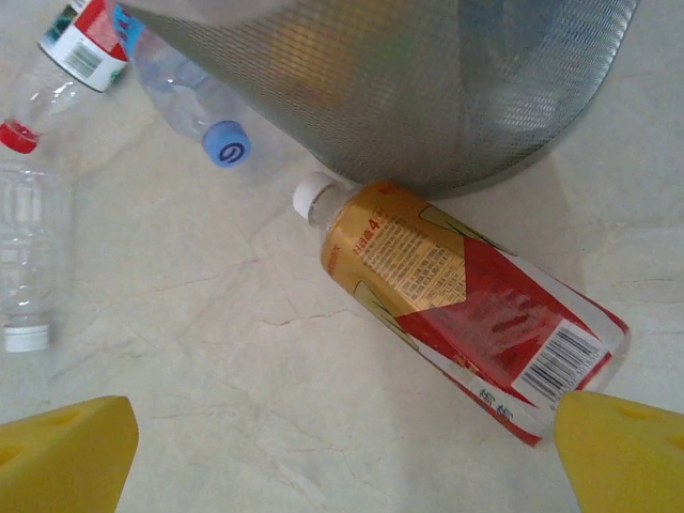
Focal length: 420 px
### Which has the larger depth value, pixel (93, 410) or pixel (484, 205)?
Pixel (484, 205)

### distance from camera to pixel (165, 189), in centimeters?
36.4 cm

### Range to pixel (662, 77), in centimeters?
23.0 cm

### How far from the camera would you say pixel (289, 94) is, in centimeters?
16.6 cm

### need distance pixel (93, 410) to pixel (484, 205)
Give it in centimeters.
22.8 cm

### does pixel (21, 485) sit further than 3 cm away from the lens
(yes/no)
Yes

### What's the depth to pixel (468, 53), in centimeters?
14.0 cm

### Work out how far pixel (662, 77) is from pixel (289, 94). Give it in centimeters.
21.1 cm

